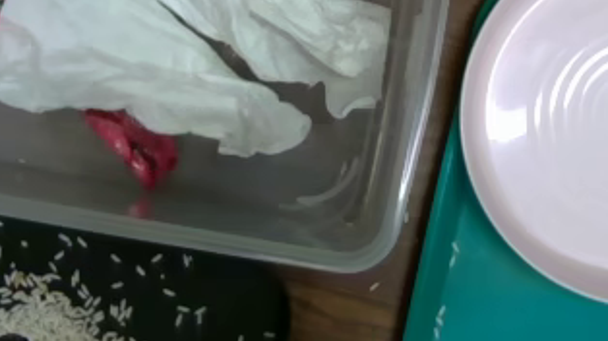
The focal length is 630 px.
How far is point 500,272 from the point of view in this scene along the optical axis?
1.058 feet

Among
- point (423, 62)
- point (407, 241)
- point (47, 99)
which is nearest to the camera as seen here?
point (423, 62)

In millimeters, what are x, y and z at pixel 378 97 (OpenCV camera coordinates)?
(38, -36, 312)

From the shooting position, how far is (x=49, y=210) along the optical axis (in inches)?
10.83

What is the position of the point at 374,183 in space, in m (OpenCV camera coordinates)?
(0.037, 0.006, 0.327)

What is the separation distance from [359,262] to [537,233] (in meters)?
0.128

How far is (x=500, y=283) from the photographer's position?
1.057ft

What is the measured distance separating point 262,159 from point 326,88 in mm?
56

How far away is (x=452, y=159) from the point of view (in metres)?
0.321

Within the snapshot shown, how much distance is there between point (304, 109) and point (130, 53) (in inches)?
3.58

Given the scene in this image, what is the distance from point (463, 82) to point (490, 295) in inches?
4.37

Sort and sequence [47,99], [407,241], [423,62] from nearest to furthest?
1. [423,62]
2. [47,99]
3. [407,241]

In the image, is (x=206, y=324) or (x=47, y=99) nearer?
(x=47, y=99)

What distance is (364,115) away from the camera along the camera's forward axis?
330 mm

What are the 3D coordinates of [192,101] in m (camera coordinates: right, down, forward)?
(-0.053, -0.033, 0.305)

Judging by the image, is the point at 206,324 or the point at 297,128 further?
the point at 206,324

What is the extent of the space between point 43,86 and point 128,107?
0.042 meters

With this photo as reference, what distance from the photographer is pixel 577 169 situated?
31.4 cm

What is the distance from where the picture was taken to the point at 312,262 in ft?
0.767

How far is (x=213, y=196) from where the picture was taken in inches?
13.38

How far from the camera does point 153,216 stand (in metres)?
0.306

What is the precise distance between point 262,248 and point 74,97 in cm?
13.2

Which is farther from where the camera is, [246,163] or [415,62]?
[246,163]
